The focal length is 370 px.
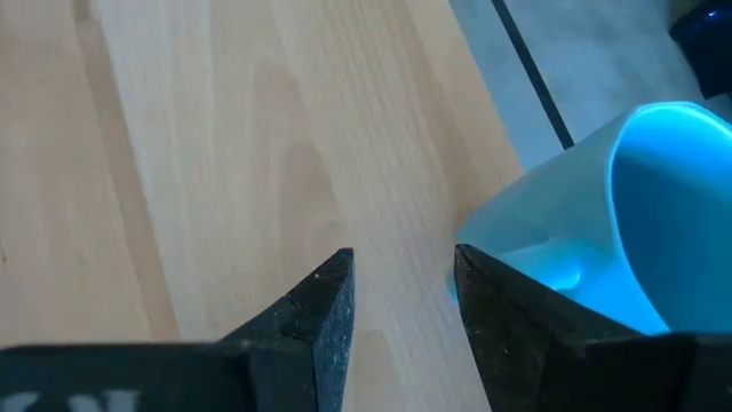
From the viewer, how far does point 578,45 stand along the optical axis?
1727 millimetres

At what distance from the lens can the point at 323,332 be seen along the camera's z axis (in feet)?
0.21

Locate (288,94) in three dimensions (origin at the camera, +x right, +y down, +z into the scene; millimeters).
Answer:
(-38, -56, 185)

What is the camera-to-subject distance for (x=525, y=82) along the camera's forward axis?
1.56 metres

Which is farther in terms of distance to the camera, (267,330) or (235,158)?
(235,158)

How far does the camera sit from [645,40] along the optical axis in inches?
74.80

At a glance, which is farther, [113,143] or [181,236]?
[113,143]

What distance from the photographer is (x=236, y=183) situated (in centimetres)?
16.5

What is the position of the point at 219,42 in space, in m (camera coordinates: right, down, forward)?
(-0.071, -0.080, 0.180)

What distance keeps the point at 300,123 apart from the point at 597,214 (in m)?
0.13

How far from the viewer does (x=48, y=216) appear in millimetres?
266

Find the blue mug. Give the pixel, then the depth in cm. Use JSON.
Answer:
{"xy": [606, 218], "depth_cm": 9.9}

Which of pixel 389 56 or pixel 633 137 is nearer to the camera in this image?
pixel 633 137

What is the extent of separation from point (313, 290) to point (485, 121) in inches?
6.95

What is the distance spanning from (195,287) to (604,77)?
2.08 m

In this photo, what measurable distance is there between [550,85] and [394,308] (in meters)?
1.74

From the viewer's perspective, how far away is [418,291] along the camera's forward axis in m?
0.18

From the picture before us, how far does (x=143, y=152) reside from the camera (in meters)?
0.16
